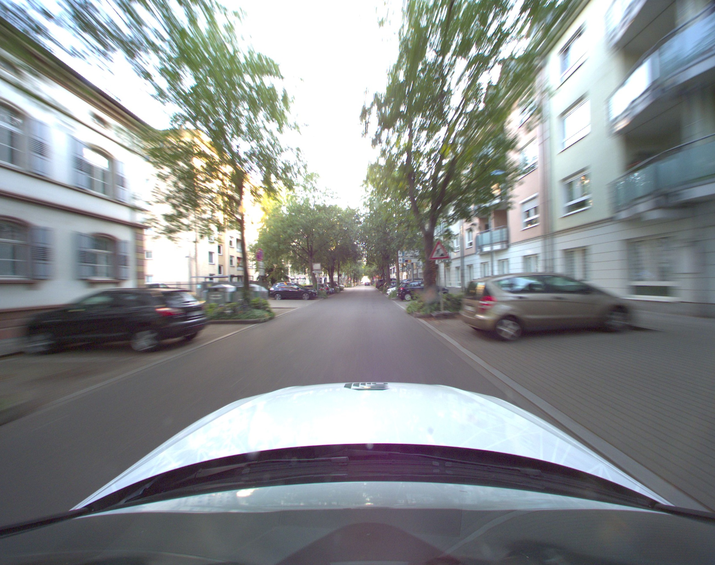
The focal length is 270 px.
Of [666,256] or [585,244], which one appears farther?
[585,244]

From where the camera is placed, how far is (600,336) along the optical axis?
5.75m

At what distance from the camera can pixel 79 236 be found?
34.2ft

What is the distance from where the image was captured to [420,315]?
36.3 ft

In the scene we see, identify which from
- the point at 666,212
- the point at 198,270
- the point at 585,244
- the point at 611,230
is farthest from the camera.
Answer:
the point at 198,270

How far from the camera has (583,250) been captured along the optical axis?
11.0 m

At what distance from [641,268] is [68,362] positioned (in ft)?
52.5

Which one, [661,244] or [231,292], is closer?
[661,244]

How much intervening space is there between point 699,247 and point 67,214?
20.2m

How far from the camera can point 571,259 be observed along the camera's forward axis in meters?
11.8

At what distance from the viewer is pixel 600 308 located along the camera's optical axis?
20.7ft

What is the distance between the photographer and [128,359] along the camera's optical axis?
612 centimetres

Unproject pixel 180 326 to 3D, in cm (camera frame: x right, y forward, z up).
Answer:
(-474, 697, -117)

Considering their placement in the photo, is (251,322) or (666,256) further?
(251,322)

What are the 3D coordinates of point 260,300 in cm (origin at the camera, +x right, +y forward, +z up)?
(-495, 1296, -93)

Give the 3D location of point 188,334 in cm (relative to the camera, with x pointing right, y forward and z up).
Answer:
(-514, 790, -157)

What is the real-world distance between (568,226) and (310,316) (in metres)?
12.0

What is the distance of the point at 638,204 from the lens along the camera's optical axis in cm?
783

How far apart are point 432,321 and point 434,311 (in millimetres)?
1072

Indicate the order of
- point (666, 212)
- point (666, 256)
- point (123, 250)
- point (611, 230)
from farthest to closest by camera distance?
point (123, 250)
point (611, 230)
point (666, 256)
point (666, 212)

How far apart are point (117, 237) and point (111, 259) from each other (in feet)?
3.32

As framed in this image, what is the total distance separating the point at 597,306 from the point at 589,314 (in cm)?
26

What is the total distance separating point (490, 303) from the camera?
6416mm
